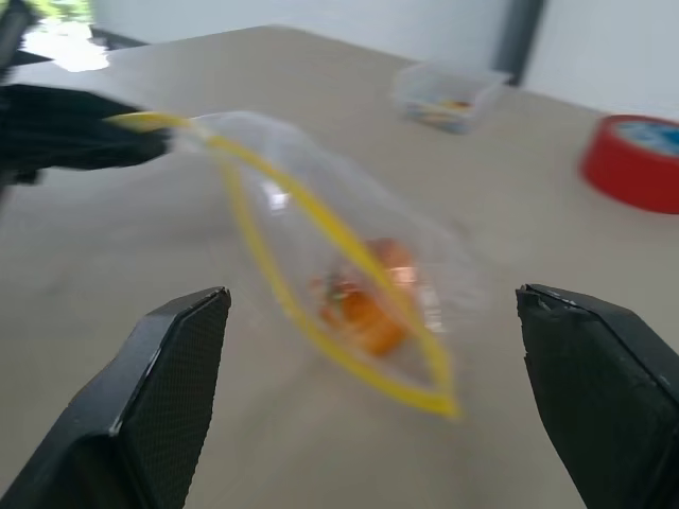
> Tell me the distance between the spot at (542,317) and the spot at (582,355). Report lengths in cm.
1.5 centimetres
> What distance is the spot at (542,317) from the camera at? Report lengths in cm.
8.7 centimetres
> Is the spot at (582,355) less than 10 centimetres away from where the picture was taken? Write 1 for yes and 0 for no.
1
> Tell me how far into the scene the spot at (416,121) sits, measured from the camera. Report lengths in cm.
49.9 centimetres
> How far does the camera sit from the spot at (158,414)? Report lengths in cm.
6.3 centimetres
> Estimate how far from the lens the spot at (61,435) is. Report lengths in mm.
57 millimetres
